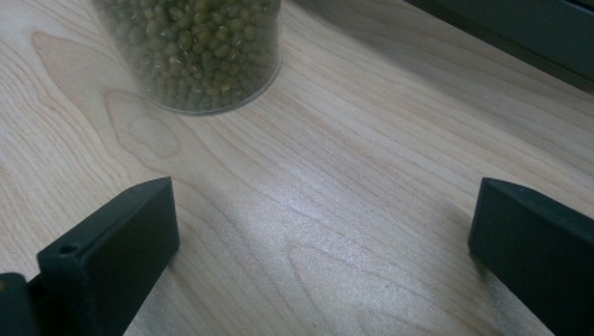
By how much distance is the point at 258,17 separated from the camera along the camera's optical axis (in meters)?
0.092

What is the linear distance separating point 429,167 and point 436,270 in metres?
0.034

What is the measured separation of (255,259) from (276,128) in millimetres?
46

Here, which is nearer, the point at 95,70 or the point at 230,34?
the point at 230,34

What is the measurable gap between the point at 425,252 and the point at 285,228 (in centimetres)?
4.2

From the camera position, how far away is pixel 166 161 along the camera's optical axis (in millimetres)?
104

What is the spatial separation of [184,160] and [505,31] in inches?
5.16

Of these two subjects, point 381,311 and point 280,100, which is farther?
point 280,100

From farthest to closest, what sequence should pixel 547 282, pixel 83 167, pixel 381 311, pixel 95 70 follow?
pixel 95 70 > pixel 83 167 > pixel 381 311 > pixel 547 282

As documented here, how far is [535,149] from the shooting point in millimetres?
104

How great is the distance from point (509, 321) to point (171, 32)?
12.0 centimetres

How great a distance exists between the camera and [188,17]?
0.082 m

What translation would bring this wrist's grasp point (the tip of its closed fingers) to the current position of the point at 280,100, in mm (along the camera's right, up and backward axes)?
(-15, 32, -3)

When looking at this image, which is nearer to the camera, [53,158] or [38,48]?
[53,158]

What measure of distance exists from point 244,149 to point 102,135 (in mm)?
52

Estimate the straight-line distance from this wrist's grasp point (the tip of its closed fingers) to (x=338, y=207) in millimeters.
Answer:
19

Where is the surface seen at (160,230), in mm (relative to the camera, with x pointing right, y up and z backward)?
(-32, -15, -72)

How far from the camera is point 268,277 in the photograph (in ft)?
0.282

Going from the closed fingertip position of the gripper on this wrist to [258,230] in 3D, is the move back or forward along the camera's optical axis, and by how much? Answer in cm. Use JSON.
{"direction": "back", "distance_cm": 2.0}

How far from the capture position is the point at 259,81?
112 millimetres

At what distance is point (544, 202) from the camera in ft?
0.215

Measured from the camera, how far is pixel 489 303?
82mm

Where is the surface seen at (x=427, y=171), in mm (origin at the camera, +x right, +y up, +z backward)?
(43, -1, -101)

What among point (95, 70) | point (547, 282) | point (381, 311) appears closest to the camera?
point (547, 282)

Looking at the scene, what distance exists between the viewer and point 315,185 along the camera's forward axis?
99 mm

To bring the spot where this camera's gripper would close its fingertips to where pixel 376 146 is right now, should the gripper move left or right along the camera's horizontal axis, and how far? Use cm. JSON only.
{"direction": "right", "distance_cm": 1.9}

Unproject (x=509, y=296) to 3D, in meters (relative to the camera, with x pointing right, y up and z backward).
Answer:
(0.058, -0.035, -0.083)
